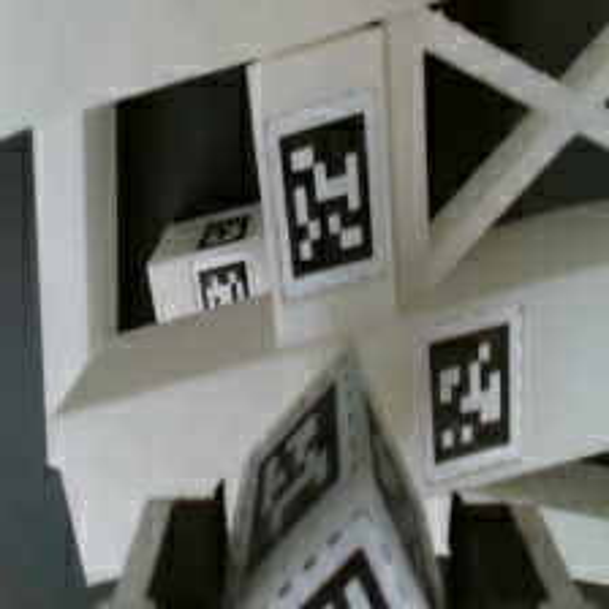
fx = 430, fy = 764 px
In this photo, the way the block at (x=207, y=262) must go, left or right, to reach the square tag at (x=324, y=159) is right.
The depth of the block at (x=207, y=262) relative to the square tag, from the camera's perspective: farther.
